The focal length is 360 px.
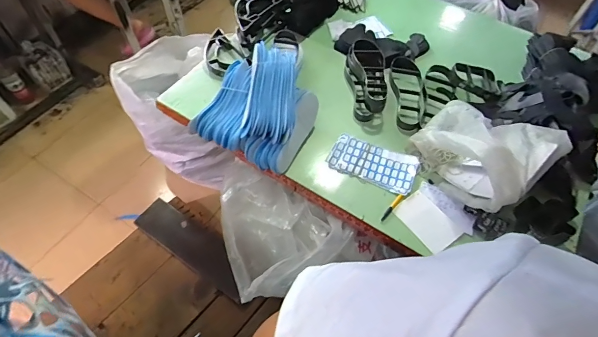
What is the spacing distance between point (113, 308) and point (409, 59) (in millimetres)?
1405

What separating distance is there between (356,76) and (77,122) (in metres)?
1.62

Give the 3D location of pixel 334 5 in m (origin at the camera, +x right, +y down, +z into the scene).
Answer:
(0.130, -0.597, 1.320)

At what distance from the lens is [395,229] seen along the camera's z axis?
89.5cm

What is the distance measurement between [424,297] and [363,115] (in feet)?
2.99

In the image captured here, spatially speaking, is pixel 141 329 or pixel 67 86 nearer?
pixel 141 329

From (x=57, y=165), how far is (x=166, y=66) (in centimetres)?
97.4

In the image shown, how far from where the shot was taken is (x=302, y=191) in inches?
38.45

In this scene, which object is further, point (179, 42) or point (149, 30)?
point (149, 30)

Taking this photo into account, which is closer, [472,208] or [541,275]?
[541,275]

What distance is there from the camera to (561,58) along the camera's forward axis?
3.330 ft

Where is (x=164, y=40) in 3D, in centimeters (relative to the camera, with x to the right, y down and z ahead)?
(-53.7, -51.1, 143.6)

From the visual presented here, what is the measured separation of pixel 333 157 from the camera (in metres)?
1.00

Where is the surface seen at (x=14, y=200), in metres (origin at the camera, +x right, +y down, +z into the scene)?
(-1.408, 0.157, 1.789)

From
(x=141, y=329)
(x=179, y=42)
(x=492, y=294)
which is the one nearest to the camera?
(x=492, y=294)

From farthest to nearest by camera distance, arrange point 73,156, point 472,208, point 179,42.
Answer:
point 73,156 > point 179,42 > point 472,208

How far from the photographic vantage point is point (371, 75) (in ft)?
3.71

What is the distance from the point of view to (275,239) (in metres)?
0.98

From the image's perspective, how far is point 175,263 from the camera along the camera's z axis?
143.4cm

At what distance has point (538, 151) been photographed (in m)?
0.83

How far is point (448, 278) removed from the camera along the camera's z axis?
0.640 feet

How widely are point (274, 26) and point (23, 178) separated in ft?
4.99

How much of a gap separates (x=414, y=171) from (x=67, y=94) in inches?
80.60
